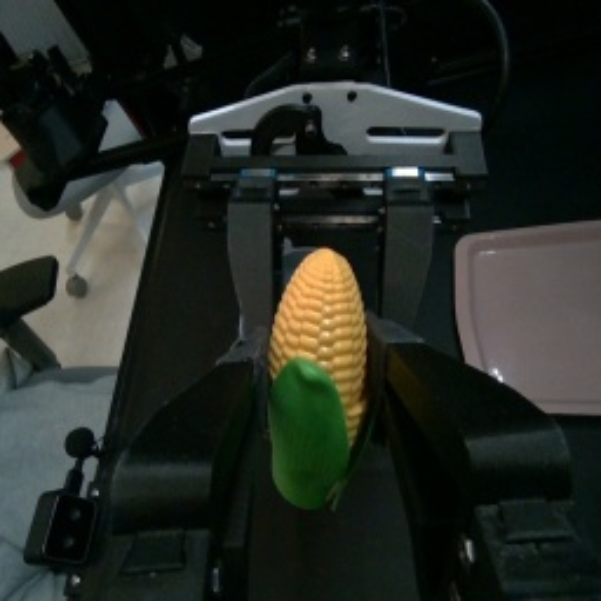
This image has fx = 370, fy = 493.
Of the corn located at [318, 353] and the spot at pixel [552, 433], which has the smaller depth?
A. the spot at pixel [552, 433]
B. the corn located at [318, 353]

A.

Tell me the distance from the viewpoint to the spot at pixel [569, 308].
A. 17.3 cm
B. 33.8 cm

B.

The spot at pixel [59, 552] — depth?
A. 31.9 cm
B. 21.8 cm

A.

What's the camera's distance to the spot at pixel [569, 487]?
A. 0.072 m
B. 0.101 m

A.

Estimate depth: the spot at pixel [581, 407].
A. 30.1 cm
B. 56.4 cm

A.

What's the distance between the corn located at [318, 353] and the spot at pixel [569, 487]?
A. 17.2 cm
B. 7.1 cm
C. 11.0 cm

B.

